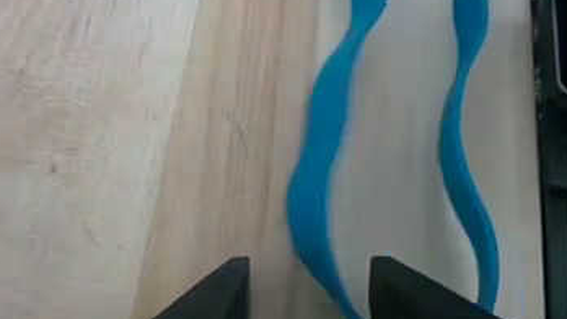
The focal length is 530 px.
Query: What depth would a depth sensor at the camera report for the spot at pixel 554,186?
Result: ~0.137m
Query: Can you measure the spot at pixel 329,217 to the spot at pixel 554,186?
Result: ~0.062m
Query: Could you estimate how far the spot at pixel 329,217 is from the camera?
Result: ~0.118m
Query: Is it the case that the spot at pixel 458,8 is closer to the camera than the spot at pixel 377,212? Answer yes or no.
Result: no
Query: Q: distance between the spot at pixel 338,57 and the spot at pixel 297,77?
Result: ~0.013m
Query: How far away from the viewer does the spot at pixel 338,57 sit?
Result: ~0.133m
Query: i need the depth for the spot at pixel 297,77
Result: ~0.128m
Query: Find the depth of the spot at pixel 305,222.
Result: ~0.114m
